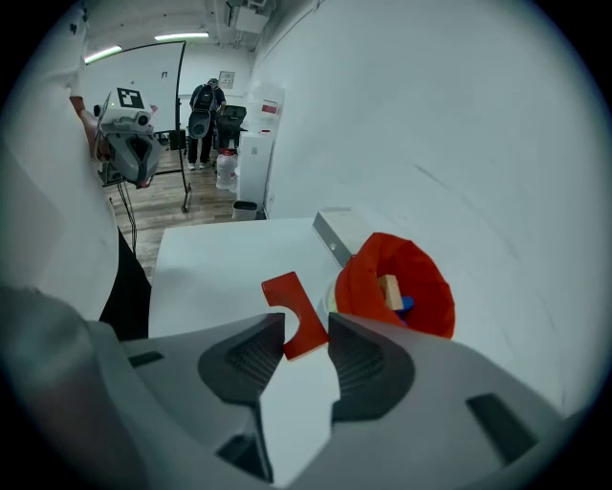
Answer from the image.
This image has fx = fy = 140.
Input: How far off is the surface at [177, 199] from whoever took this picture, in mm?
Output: 1378 mm.
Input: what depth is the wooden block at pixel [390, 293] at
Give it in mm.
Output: 210 mm.
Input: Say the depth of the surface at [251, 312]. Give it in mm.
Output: 253 mm.
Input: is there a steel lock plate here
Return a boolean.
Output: False
